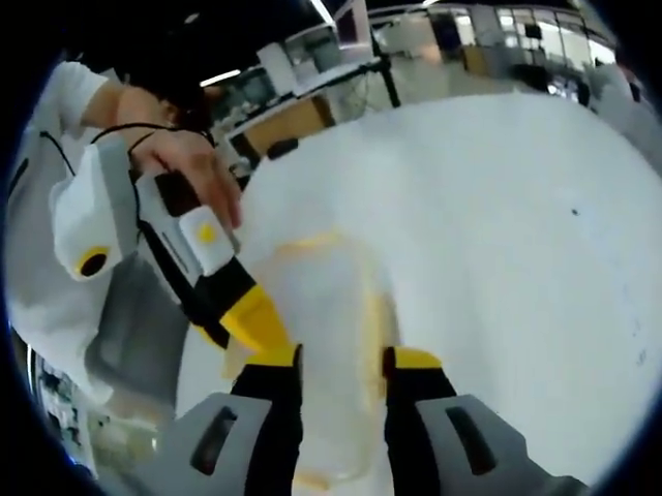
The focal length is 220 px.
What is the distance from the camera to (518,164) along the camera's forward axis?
0.748 feet

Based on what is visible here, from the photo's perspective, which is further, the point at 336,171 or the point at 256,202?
the point at 256,202

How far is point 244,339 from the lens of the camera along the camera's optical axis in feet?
0.326

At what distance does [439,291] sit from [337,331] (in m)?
0.102

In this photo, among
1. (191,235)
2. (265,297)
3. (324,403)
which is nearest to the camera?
(191,235)

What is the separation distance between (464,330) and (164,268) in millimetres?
238

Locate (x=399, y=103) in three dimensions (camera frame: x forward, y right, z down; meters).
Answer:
(0.670, 0.226, -0.558)

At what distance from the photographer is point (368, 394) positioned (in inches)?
6.01

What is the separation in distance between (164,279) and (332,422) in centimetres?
17.7

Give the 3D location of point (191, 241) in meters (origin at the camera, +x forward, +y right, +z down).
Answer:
(0.083, -0.066, -0.005)

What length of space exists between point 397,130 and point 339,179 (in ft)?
0.624

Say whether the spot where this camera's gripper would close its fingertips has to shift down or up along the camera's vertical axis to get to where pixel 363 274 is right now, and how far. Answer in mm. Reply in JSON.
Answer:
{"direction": "up", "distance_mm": 31}

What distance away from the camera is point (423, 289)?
0.627ft

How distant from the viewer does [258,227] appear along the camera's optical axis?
1.219 feet

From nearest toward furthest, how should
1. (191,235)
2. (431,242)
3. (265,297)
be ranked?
(191,235) < (265,297) < (431,242)

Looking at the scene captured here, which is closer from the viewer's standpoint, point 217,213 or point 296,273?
point 217,213

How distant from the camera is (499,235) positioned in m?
0.187

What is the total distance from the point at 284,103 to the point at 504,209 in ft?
6.219

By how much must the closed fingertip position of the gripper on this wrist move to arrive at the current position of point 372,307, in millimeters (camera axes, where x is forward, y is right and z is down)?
(74, 20, -2)

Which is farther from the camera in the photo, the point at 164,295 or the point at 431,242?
the point at 164,295

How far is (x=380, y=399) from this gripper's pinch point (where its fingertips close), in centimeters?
7.0

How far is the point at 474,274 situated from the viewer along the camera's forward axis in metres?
0.177

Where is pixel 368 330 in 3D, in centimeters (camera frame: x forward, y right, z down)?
(18.9, 2.6, 7.1)

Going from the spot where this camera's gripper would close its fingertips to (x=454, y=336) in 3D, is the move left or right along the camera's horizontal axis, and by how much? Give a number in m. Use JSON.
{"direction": "right", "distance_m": 0.083}

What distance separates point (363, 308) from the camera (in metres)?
0.205

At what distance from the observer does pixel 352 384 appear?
163 mm

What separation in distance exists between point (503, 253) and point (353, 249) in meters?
0.167
